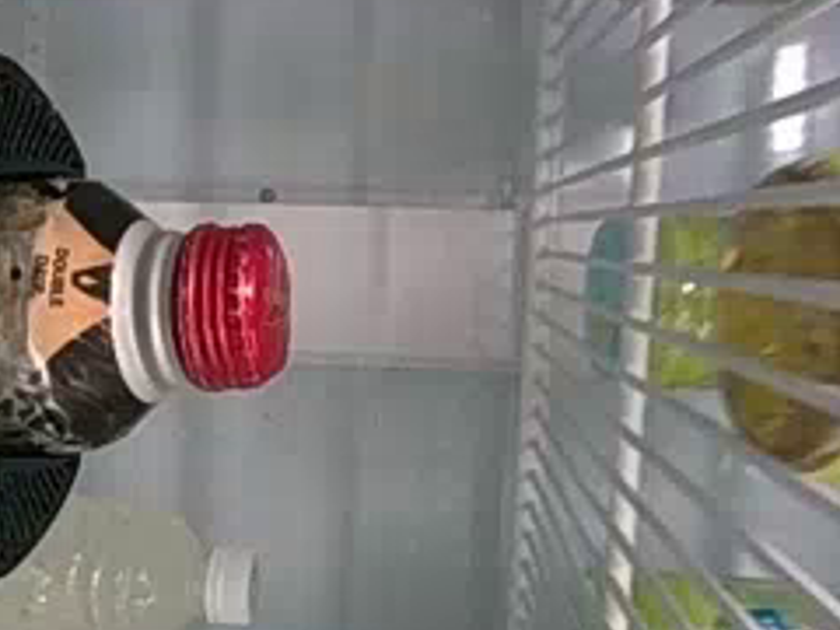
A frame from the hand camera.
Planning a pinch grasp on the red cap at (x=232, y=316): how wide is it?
2cm

